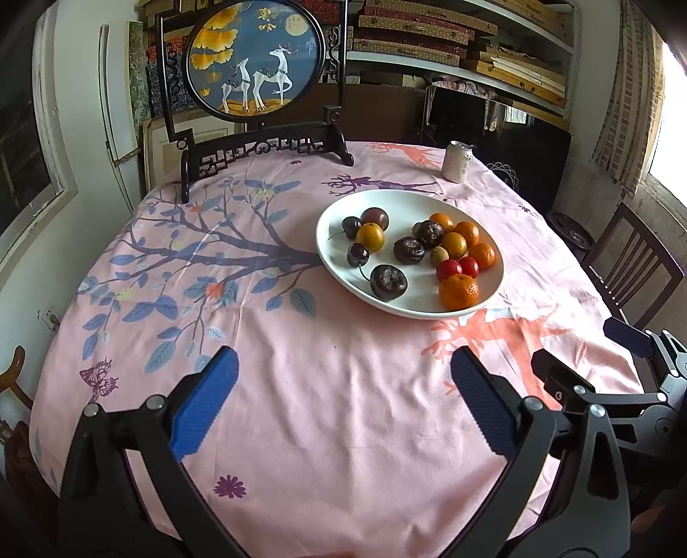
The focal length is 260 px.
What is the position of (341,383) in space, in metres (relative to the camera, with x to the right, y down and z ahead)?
(-0.001, 0.101, 0.226)

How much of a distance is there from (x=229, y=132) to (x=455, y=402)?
136.8cm

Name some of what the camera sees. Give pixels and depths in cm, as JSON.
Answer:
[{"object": "counter", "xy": [301, 429], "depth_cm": 19.1}, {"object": "round deer screen", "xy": [256, 60], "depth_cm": 38.7}, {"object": "white plate", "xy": [423, 295], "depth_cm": 29.8}]

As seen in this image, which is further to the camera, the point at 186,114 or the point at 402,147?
the point at 186,114

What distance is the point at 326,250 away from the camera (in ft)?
1.042

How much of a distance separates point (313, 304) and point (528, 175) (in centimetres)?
149.9

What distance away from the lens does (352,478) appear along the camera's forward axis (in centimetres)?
16.1

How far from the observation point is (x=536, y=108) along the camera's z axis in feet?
3.148

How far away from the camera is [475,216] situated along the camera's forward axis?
0.443 m

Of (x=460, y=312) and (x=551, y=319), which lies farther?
(x=551, y=319)

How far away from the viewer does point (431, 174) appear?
1.862 ft

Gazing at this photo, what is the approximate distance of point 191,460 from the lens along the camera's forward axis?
0.154m

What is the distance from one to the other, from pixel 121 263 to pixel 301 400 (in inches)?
14.13

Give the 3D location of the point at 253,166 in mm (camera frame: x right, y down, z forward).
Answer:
(-206, -240, 542)

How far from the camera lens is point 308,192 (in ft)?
1.490

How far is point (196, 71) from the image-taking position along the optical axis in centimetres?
33.8

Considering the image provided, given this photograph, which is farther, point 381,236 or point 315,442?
point 381,236

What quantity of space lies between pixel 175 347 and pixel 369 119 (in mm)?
1226
